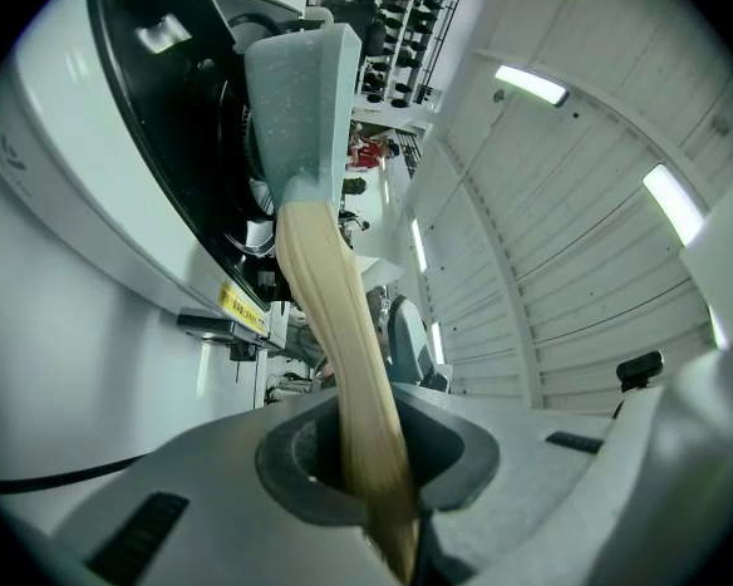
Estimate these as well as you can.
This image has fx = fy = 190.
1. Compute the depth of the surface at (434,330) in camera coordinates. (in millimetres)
Approx. 2849 millimetres
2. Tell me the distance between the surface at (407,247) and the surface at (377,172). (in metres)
Approx. 2.563 metres
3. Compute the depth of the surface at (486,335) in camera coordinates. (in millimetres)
Approx. 2191 millimetres
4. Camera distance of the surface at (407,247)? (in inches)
Approx. 167.1 inches
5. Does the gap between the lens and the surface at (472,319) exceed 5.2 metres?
No
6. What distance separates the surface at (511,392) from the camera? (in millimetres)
Approx. 1678 millimetres
